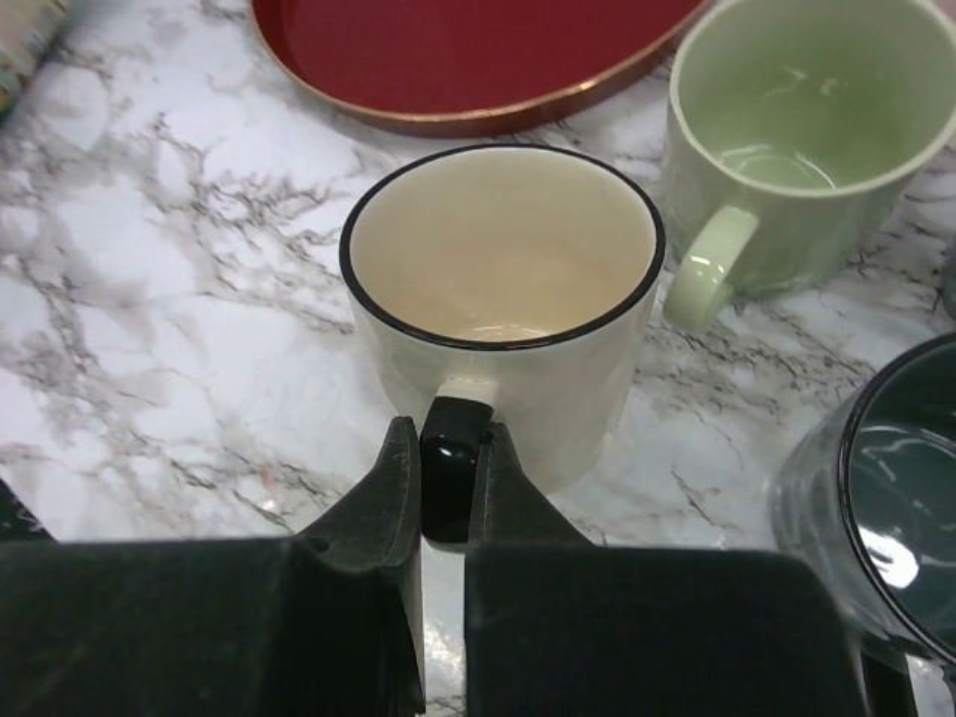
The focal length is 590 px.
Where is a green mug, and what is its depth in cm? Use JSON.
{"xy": [811, 105], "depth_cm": 23.6}
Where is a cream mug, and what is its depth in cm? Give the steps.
Location: (499, 262)
Opposite edges: (467, 149), (576, 477)
Size in pixels = sqrt((576 - 467)^2 + (477 - 149)^2) = 346 px
True size: about 11.0 cm
Distance = focal length * true size / size in pixels = 590 * 11.0 / 346 = 18.8 cm
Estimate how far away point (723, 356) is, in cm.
25.1
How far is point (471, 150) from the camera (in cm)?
18.5
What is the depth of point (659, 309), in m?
0.264
